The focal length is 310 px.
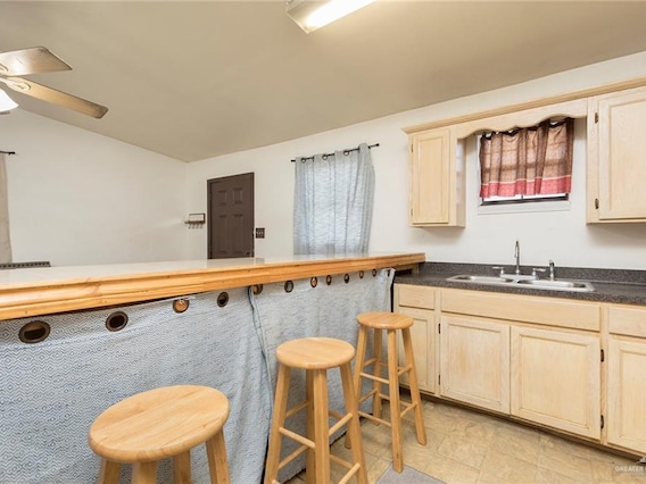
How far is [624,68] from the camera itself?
2.06 m

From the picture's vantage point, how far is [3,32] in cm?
217

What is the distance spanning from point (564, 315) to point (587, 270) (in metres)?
0.66

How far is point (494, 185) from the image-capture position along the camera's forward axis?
8.12 feet

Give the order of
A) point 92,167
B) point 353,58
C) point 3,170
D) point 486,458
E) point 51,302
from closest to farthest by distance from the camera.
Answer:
point 51,302 < point 486,458 < point 353,58 < point 3,170 < point 92,167

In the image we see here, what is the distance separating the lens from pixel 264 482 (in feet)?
4.17

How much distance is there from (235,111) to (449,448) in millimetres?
3233

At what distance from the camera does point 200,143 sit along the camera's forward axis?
403 cm

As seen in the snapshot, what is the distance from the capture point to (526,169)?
7.72 ft

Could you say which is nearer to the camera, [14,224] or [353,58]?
[353,58]

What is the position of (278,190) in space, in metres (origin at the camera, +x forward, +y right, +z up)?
(3.87, -0.56, 0.64)

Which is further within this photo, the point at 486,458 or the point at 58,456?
the point at 486,458

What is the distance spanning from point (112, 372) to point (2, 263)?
339 centimetres

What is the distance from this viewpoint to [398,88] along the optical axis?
2539 millimetres

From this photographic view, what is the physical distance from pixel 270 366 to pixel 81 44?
8.66 feet

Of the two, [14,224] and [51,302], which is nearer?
[51,302]

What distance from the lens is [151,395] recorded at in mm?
862

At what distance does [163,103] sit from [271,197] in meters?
1.50

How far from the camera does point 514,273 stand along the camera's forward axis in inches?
94.3

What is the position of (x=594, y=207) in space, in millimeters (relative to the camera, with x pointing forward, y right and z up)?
(1952, 1658, 212)

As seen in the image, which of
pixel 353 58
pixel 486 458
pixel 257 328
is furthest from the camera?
pixel 353 58

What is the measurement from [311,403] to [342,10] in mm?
1895

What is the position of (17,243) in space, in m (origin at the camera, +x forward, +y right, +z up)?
(3.23, -3.23, -0.02)
